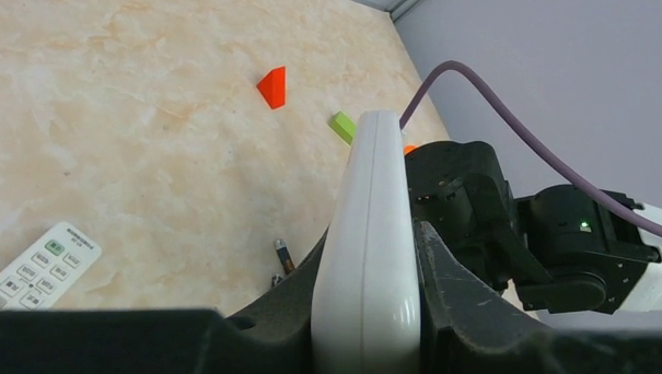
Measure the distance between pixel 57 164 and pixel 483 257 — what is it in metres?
0.32

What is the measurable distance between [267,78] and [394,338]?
51.5 centimetres

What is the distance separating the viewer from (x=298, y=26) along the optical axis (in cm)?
68.6

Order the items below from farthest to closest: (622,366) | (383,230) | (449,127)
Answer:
(449,127), (383,230), (622,366)

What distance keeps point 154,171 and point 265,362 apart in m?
0.41

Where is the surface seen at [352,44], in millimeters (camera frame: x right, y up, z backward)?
(37, 235, -771)

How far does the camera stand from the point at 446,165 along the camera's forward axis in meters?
0.30

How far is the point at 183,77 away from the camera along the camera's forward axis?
498 millimetres

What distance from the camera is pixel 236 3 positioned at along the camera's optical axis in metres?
0.61

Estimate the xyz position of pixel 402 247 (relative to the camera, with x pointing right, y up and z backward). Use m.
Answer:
(0.013, -0.011, -0.084)

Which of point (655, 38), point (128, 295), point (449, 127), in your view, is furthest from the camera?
point (449, 127)

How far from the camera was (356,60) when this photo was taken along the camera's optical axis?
756mm

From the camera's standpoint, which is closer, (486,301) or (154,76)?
(486,301)

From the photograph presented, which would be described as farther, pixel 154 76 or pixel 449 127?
pixel 449 127

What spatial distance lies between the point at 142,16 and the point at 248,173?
0.19 metres

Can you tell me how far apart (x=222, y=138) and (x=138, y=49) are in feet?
0.38

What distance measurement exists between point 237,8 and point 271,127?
0.579ft

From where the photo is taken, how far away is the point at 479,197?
0.29 metres

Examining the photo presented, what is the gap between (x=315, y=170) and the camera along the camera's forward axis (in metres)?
0.57

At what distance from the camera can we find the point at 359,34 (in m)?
0.80

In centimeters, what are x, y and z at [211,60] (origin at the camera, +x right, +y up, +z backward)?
(-13.0, 14.0, -53.5)

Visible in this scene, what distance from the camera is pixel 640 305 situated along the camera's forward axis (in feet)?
0.98

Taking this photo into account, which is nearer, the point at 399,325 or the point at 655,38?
the point at 399,325
